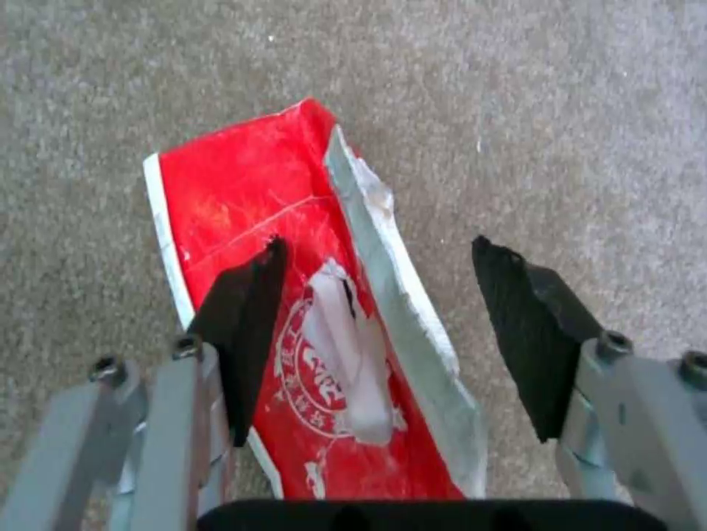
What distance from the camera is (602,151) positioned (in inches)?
8.07

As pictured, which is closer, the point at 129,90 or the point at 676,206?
the point at 129,90

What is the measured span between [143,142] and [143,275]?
41 mm

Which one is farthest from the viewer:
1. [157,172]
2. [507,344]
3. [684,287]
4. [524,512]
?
[684,287]

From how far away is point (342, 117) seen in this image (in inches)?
6.62

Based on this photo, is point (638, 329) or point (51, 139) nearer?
point (51, 139)

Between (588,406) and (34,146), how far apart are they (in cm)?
19.4

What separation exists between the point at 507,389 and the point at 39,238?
0.685 ft

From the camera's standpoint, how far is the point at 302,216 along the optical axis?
144 millimetres

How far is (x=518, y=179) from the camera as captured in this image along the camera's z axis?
189 mm

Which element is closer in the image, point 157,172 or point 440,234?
point 157,172

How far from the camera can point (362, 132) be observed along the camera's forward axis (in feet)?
0.558

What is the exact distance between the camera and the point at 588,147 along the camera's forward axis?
0.203 meters

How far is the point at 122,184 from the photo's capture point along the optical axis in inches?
5.67

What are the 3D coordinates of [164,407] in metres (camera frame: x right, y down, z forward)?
(-0.035, 0.020, 0.066)

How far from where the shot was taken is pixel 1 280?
0.435 ft

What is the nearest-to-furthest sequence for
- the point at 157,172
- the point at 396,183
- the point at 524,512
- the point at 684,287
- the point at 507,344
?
1. the point at 524,512
2. the point at 507,344
3. the point at 157,172
4. the point at 396,183
5. the point at 684,287

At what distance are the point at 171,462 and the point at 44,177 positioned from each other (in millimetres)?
130

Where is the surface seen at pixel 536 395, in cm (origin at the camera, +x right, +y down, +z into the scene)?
(4.9, 2.6, 9.6)

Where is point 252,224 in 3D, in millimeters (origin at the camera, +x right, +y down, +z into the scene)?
(-40, -12, 142)

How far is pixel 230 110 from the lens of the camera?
0.512 ft

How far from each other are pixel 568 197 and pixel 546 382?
135 mm

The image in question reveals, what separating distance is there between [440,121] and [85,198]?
15.9cm
